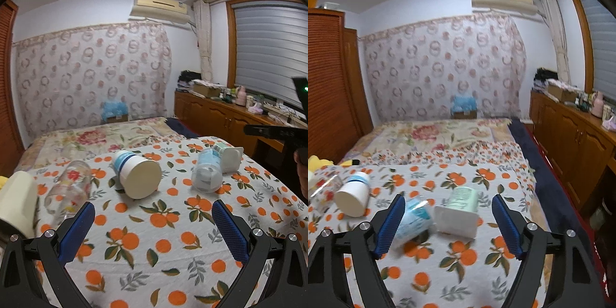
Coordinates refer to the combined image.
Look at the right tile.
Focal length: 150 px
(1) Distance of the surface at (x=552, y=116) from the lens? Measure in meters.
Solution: About 1.378 meters
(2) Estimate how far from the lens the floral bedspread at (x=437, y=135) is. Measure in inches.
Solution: About 44.8 inches
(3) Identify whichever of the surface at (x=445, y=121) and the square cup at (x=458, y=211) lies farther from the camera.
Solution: The surface at (x=445, y=121)
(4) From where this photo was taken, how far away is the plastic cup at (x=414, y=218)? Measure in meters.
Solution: About 0.177 meters
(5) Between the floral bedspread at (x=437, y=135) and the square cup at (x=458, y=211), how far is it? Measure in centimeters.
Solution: About 100.5 centimeters
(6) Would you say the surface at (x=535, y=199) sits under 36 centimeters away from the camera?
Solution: No
